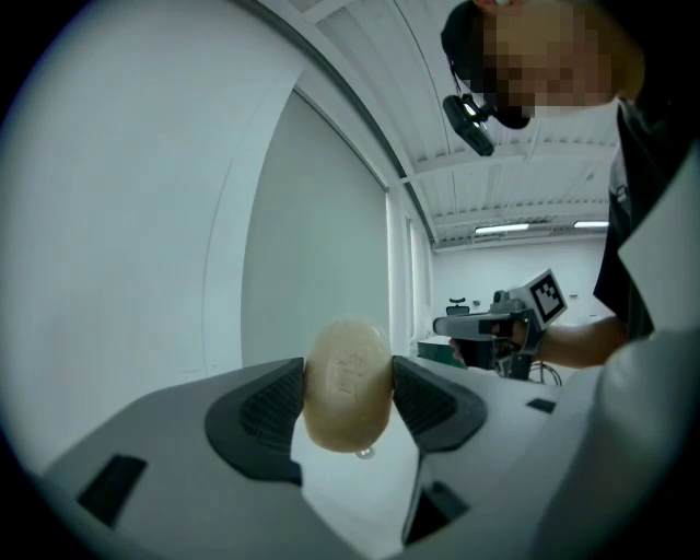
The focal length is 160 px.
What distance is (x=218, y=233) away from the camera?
13.13 inches

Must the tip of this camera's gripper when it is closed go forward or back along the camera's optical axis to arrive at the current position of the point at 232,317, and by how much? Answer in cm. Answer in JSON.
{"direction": "forward", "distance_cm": 24.3}

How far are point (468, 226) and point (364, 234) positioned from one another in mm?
3480

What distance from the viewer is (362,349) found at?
9.8 centimetres

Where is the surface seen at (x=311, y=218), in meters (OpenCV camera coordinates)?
(-0.206, -0.331, 0.842)

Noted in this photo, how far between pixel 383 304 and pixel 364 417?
5.152 feet

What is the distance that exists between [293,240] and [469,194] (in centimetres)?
300.9

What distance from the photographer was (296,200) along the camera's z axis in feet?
2.493

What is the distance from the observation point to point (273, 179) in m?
0.644

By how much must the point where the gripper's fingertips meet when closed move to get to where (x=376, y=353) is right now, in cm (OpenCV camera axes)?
(0.9, -0.7, -1.2)

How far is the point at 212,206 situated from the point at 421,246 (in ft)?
9.450

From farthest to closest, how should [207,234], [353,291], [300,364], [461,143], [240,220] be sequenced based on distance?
[461,143]
[353,291]
[240,220]
[207,234]
[300,364]

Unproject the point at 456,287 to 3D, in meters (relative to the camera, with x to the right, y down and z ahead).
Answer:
(2.920, 0.200, 4.047)

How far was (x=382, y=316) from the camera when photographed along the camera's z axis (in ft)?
5.178

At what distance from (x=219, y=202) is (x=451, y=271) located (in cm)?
496.0

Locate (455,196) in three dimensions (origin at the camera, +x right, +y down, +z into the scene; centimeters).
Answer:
(181.9, -143.8, 237.5)

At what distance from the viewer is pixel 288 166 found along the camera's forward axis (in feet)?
2.317

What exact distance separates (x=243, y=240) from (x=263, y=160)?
0.932 ft

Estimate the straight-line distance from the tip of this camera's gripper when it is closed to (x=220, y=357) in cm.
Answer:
40.1

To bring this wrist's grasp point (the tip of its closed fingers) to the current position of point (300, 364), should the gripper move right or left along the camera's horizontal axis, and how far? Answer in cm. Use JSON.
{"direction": "left", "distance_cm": 3.7}

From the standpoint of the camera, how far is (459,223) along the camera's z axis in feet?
9.781

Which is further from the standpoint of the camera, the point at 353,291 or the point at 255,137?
the point at 353,291

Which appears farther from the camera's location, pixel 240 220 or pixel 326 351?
pixel 240 220

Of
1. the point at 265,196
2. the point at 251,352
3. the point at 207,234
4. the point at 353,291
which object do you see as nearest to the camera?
the point at 207,234

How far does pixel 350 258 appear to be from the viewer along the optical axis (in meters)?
1.150

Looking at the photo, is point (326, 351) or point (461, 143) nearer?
point (326, 351)

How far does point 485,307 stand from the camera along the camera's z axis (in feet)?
11.708
